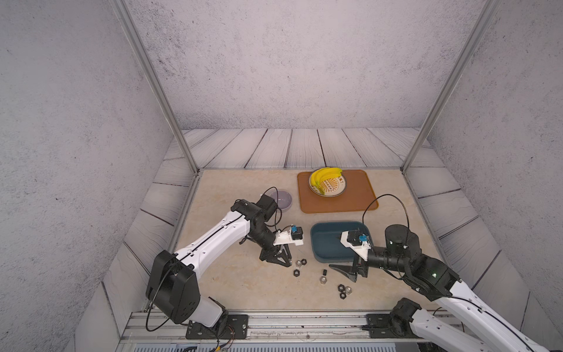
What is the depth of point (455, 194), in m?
0.904
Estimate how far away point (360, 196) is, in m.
1.096
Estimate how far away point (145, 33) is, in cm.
77.8
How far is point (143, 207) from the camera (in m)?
0.825
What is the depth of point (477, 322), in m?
0.441
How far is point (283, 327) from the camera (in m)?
0.756
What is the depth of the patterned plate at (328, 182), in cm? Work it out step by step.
True size ≈ 20.5 cm
Opposite edges: (308, 182), (347, 182)
Apparent size = 347 - 308 = 39 px
Focal length ≈ 220 px
Distance = focal length · true size / apparent size = 220 · 20.5 / 39 = 115.6 cm
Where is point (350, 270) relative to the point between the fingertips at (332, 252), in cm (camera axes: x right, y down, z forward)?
2.9, 1.9, -9.1
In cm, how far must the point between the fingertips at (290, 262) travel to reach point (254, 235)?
16.5
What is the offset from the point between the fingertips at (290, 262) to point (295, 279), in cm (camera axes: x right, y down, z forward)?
2.2, 11.1, 13.1
